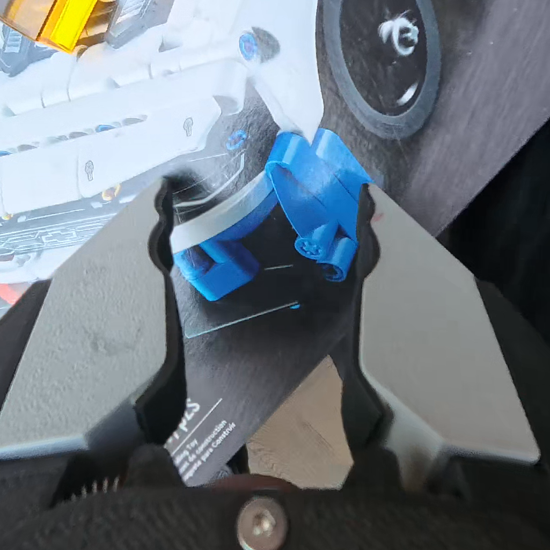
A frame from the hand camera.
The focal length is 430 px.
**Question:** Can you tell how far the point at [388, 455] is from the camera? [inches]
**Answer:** 2.5

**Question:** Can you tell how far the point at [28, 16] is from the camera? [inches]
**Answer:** 4.5

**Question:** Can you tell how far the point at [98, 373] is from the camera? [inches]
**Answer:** 2.9

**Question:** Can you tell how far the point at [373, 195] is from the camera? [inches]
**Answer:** 4.6

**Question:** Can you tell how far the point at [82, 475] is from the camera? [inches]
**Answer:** 2.6

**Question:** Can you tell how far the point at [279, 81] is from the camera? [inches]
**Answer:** 4.8

